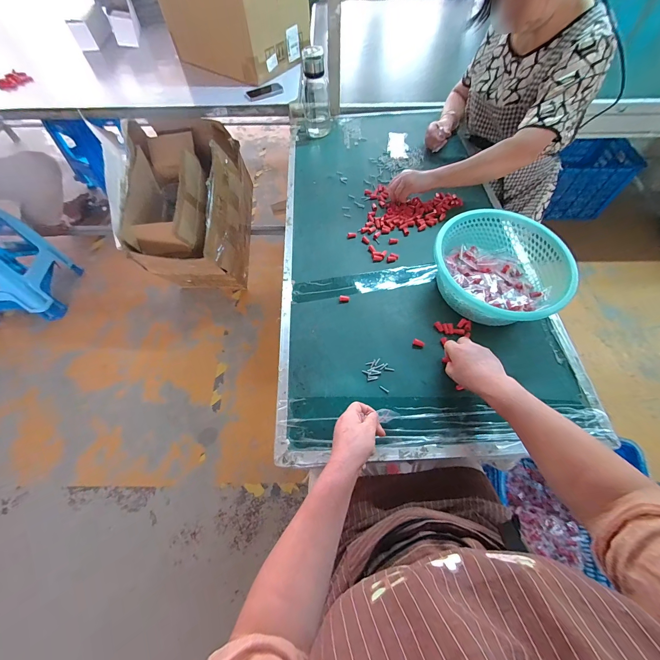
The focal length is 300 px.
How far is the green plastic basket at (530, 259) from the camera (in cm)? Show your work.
Opposite edges: (435, 274), (579, 275)
Real span ≈ 31.4 cm
Span in pixels = sqrt((579 - 435)^2 + (275 - 274)^2) = 144 px
Depth = focal length * real span / span in pixels = 300 * 31.4 / 144 = 65.4 cm
